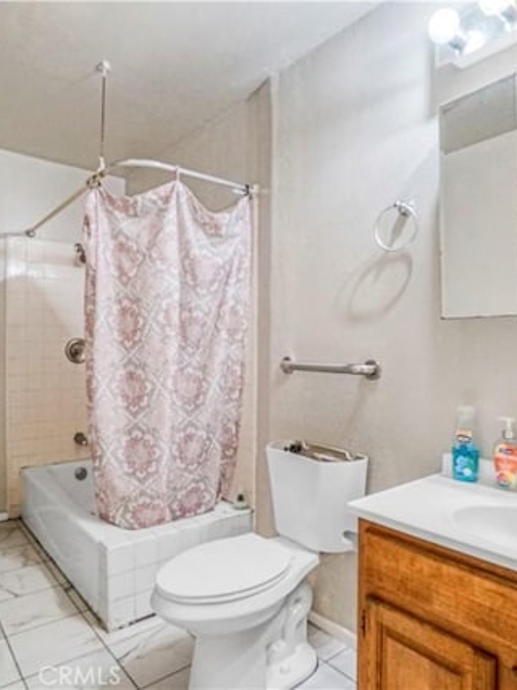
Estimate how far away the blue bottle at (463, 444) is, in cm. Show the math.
Opposite edges: (466, 405), (466, 482)
Physical span ≈ 23.4 cm
Span in the image = 482 − 405 = 77 px
Focal length ≈ 500 px
Depth = focal length × physical span ÷ span in the image = 500 × 23.4 ÷ 77 = 151.9 cm
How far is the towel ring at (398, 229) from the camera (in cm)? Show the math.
Opposite edges: (395, 201), (395, 252)
Physical span ≈ 17.9 cm
Span in the image = 252 − 201 = 51 px
Depth = focal length × physical span ÷ span in the image = 500 × 17.9 ÷ 51 = 175.5 cm
